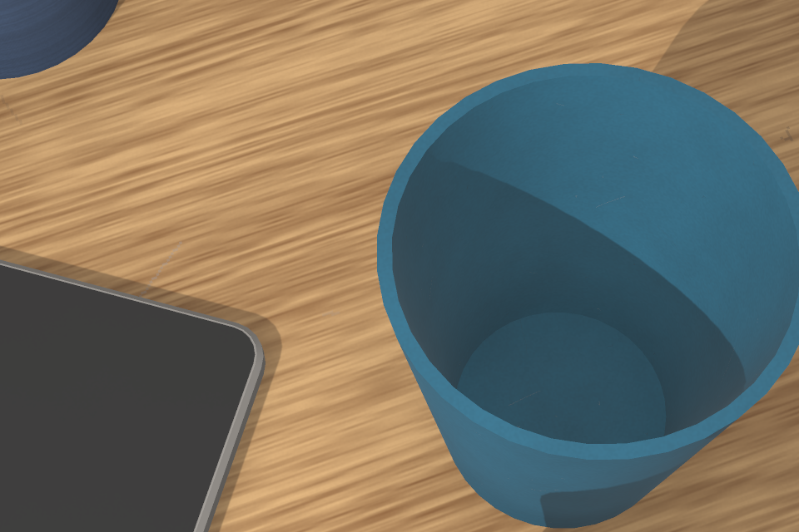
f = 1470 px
depth of the cup located at x=588, y=283
0.371 metres
am i right that the spot at pixel x=358, y=83 is further from camera than the spot at pixel x=689, y=453
yes
Does the gap between the lens and the spot at pixel x=617, y=386 exceed 0.2 metres?
yes
What is the distance between the camera and the spot at pixel x=702, y=147?
0.308 metres
Estimate the distance that separates the cup located at x=588, y=283 and the spot at pixel x=702, y=147.
0.071 metres
